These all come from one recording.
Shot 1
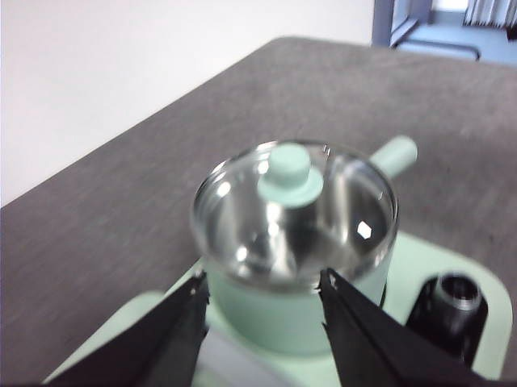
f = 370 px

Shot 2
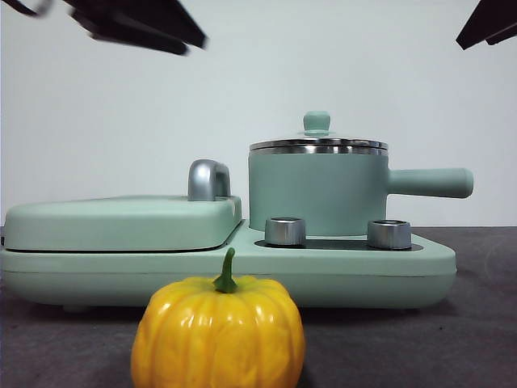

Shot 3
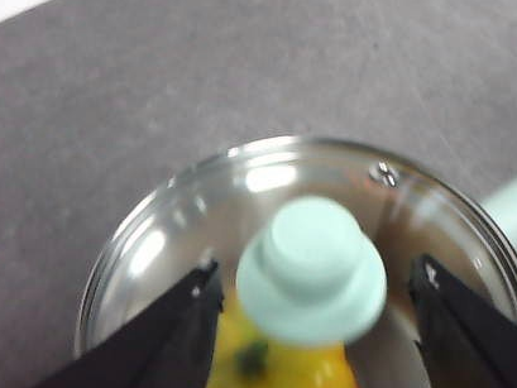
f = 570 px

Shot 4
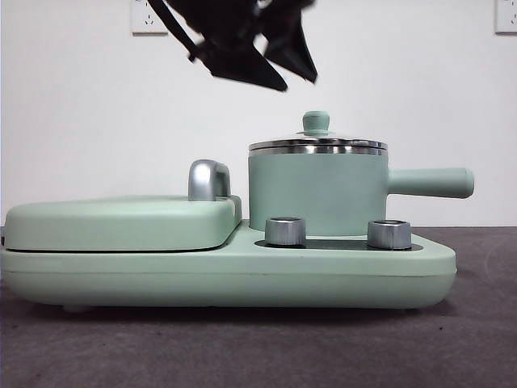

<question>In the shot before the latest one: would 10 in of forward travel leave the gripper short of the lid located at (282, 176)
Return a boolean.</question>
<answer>False</answer>
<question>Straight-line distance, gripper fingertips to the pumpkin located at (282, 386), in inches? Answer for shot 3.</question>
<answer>~4.4 in</answer>
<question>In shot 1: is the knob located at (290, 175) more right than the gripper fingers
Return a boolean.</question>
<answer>True</answer>
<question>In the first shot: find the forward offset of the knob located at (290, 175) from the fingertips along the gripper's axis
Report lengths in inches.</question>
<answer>~5.2 in</answer>
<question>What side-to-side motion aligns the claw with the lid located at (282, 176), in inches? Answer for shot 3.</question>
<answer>Left by 0.6 in</answer>
